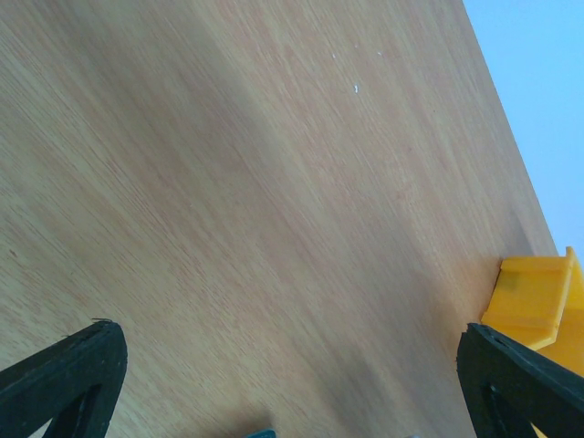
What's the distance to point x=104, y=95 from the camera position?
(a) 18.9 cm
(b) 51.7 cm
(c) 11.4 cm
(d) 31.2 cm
(a) 18.9 cm
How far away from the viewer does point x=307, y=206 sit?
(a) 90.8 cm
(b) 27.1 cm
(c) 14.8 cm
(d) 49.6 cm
(b) 27.1 cm
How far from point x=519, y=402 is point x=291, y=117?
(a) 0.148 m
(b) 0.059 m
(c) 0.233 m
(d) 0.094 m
(c) 0.233 m
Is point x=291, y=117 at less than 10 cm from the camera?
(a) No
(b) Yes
(a) No
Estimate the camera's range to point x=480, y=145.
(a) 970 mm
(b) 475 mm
(b) 475 mm
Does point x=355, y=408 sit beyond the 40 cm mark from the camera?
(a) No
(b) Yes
(a) No
